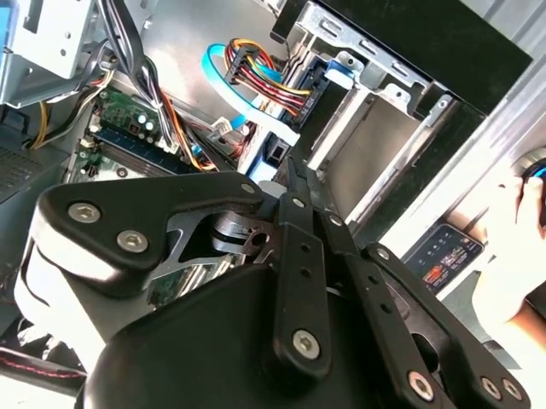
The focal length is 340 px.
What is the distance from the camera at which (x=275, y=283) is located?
79 millimetres

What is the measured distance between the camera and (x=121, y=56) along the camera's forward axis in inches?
9.81

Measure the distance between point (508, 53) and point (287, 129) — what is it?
0.406ft

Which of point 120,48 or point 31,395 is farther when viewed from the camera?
point 31,395

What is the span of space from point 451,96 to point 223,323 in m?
0.186

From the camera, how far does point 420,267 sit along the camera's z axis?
1.473 feet

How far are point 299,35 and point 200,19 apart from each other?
0.098 metres

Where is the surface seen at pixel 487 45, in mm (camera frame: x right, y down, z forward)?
(113, -82, 174)

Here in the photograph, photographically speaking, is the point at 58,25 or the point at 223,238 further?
the point at 58,25

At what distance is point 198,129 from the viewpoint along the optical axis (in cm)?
31.3

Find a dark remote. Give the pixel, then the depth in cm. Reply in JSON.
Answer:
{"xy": [444, 256], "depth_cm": 44.2}

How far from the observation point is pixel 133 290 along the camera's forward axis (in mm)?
72

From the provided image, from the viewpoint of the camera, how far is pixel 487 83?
0.182 meters

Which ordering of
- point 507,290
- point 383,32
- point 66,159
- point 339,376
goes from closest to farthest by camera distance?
point 339,376
point 383,32
point 66,159
point 507,290

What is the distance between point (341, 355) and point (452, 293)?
0.504 m

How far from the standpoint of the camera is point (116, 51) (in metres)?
0.245

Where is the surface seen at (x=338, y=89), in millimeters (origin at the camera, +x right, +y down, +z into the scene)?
(40, -69, 204)

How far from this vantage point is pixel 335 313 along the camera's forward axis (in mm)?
86
